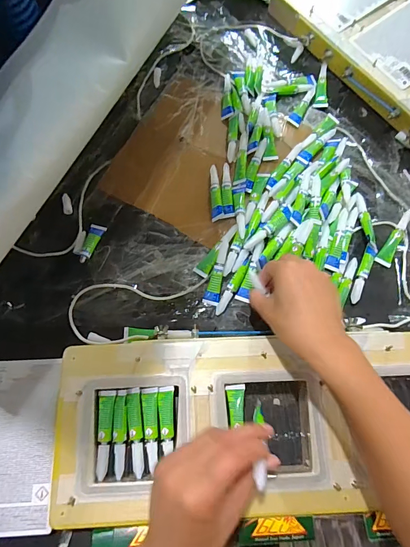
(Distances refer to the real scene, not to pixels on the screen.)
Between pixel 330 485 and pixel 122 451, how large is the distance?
20.7cm

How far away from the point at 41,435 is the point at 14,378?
0.227 feet

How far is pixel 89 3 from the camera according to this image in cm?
31.6

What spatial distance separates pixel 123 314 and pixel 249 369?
0.533 feet

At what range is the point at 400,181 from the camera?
18.95 inches

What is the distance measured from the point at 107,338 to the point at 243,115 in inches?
14.13

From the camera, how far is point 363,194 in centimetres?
47.9

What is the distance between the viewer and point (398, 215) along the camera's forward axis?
1.506 feet

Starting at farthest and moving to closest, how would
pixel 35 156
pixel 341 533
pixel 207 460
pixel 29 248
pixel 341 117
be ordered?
pixel 341 117 > pixel 29 248 > pixel 341 533 > pixel 35 156 > pixel 207 460

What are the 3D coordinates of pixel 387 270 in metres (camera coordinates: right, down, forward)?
(0.235, -0.003, 0.443)

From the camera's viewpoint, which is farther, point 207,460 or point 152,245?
point 152,245

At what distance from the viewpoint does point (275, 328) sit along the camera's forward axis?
0.337m

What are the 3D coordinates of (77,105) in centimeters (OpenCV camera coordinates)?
(-11.9, -15.7, 32.0)

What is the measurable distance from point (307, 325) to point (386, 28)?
1.613ft

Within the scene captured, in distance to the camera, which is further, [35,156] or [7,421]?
[7,421]

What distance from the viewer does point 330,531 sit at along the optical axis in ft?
1.136

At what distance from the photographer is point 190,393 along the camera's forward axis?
1.168ft

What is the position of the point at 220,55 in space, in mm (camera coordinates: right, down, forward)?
(25, -346, 545)

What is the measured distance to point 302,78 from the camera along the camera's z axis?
526 millimetres

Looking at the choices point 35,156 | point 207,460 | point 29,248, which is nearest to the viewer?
point 207,460

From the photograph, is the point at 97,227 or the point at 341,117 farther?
the point at 341,117

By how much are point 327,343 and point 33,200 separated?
0.296 m

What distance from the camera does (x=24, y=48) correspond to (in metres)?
0.308
